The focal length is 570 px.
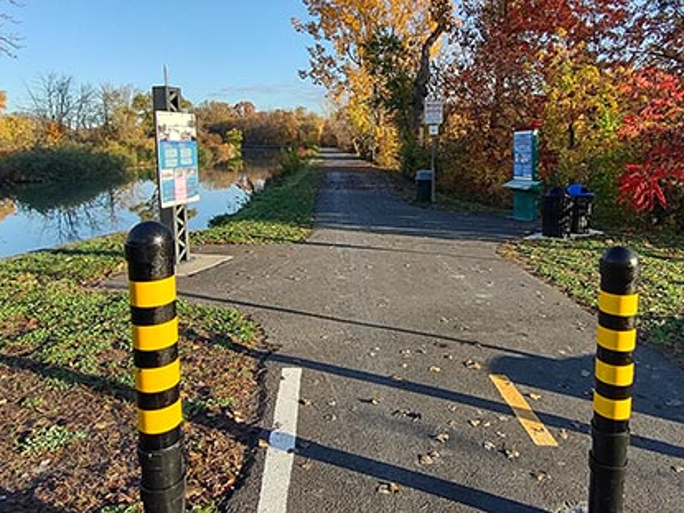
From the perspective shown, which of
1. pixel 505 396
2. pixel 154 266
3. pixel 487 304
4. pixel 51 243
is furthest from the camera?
pixel 51 243

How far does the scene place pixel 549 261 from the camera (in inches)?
337

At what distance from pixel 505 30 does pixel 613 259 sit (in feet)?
52.4

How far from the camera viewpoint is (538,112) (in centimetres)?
1472

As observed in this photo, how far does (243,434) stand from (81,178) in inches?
1601

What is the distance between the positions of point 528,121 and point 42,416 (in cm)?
1403

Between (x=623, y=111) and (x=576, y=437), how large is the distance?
1078 cm

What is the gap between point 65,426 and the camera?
371 cm

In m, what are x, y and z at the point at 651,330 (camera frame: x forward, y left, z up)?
(5.38, -3.07, -0.73)

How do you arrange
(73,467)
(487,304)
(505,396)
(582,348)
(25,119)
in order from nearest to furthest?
(73,467)
(505,396)
(582,348)
(487,304)
(25,119)

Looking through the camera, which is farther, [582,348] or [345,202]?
[345,202]

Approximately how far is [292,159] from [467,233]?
26.0 meters

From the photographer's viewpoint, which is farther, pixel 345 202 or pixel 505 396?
pixel 345 202

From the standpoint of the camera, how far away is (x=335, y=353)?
194 inches

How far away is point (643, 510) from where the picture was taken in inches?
107

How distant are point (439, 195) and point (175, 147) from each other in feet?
39.4

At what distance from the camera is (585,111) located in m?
13.0

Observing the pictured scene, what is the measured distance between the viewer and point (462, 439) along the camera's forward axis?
343 cm

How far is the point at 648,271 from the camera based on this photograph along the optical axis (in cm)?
771

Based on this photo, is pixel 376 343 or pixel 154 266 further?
pixel 376 343

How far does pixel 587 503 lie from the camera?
2763 mm

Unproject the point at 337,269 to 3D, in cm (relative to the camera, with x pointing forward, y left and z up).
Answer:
(831, 6, -19)

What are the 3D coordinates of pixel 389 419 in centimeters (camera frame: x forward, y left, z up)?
(370, -32, -108)
